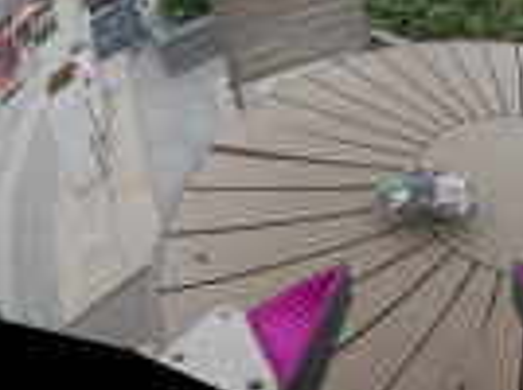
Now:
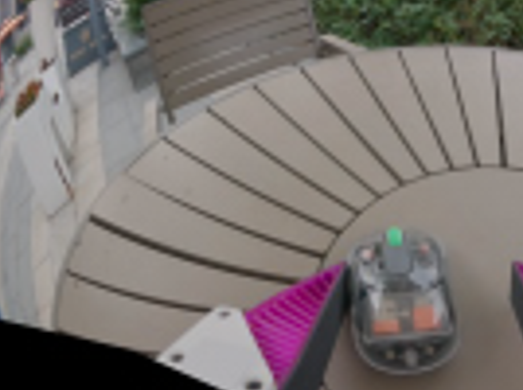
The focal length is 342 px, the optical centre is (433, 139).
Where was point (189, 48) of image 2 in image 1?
[256, 35]
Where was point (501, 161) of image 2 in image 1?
[522, 112]
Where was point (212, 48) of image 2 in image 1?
[277, 36]
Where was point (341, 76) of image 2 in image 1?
[407, 59]
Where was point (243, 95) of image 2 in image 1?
[334, 68]
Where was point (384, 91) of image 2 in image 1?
[441, 70]
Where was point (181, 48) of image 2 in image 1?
[249, 34]
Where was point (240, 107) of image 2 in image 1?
[334, 76]
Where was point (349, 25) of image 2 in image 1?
[384, 22]
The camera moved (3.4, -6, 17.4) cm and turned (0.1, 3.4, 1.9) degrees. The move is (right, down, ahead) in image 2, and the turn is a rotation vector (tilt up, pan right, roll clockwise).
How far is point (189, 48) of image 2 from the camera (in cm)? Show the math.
Same point in image 1: (256, 35)
Lens distortion: too large to triangulate
Depth by eye ≈ 69.5 cm
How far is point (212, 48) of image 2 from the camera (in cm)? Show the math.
Same point in image 1: (277, 36)
Lens distortion: too large to triangulate
Depth by eye ≈ 73.8 cm
